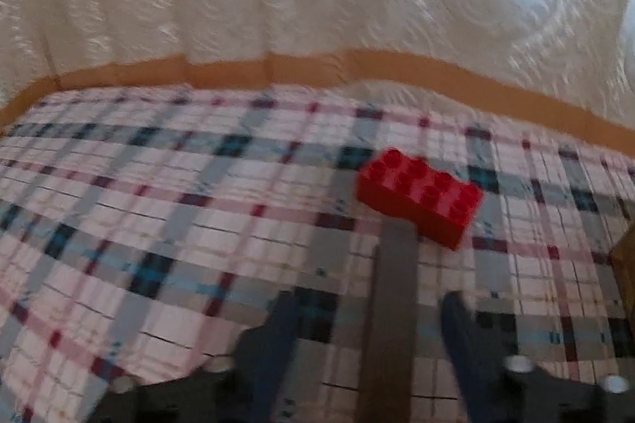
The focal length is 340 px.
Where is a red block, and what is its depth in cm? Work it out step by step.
Position in the image: (394, 184)
Edge pixels: (363, 166), (471, 221)
Size in the image = sqrt((471 - 363)^2 + (221 - 166)^2) = 121 px
Real size ≈ 6.2 cm
Distance = focal length * real size / size in the image = 340 * 6.2 / 121 = 17.4 cm
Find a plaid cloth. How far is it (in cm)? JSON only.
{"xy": [128, 229], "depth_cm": 15.5}
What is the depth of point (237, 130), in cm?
22.4
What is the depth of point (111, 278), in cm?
13.3
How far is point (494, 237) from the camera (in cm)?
17.9
